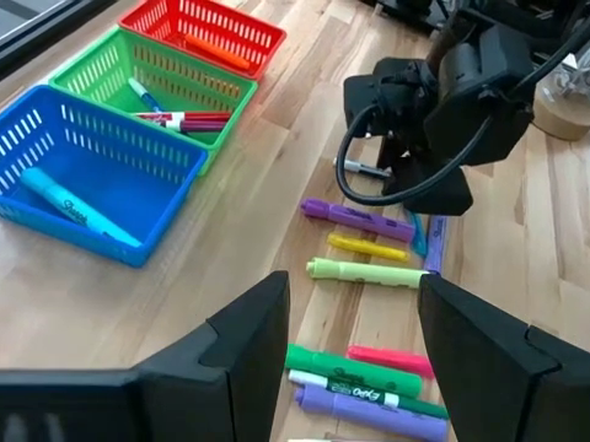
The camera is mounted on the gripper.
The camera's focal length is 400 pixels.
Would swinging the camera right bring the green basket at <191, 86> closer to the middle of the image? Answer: no
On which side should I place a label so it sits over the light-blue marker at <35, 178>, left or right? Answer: left
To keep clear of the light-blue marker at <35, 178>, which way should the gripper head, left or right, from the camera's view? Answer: right
